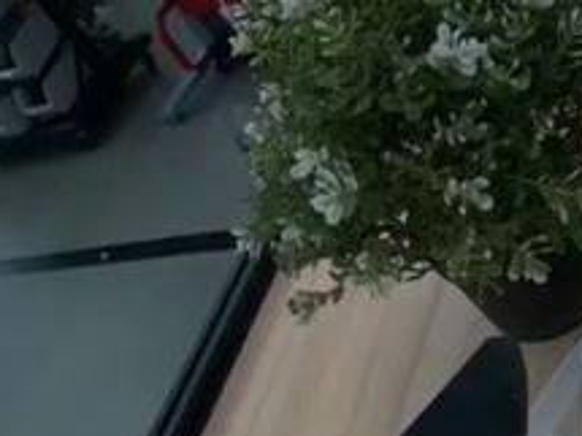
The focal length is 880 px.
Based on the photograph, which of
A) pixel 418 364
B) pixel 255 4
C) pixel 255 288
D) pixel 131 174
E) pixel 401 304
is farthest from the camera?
pixel 131 174

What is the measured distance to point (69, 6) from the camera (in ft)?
10.57

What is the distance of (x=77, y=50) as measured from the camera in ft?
10.44

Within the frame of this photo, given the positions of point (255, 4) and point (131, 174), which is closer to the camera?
point (255, 4)

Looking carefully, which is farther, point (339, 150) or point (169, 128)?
point (169, 128)

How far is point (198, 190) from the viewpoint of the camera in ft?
8.42

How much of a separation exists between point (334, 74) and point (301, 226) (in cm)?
7.3

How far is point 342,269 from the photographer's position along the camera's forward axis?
0.36 metres

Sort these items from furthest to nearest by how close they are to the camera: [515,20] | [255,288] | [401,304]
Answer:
[255,288], [401,304], [515,20]

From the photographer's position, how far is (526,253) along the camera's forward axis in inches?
12.39

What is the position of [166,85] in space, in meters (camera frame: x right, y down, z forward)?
(-0.412, -0.459, 3.203)

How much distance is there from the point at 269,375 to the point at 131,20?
3.12 m

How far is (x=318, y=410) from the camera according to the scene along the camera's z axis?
48.4 centimetres

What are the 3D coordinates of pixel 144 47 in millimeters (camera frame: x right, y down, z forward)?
(-509, -618, 3370)

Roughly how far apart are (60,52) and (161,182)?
0.72 metres

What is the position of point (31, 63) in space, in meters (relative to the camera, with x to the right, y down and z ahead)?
(-0.813, -0.496, 3.059)

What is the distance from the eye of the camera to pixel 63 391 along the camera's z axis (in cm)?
222.8

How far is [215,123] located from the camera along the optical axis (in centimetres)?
280.3

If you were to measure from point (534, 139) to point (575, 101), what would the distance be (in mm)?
23

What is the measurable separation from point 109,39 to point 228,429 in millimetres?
2933

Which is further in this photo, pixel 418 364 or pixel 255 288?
pixel 255 288

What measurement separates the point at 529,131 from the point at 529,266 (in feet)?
0.17

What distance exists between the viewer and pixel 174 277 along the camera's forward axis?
2316 millimetres
